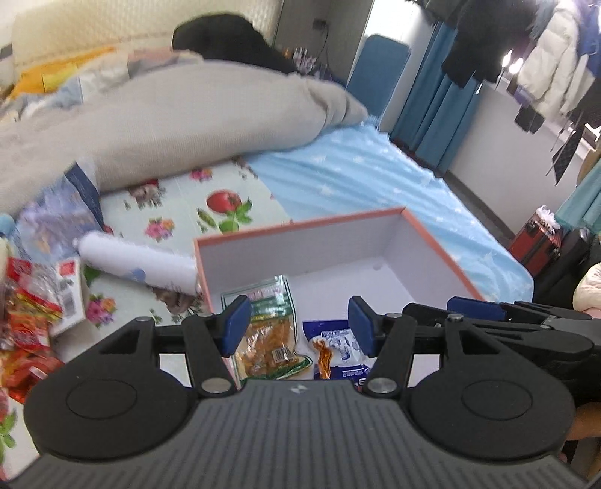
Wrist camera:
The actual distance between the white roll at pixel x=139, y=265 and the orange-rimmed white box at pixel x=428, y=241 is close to forty-three centimetres.
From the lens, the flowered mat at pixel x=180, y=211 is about fifty centimetres away.
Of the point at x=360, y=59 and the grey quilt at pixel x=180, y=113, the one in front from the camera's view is the grey quilt at pixel x=180, y=113.
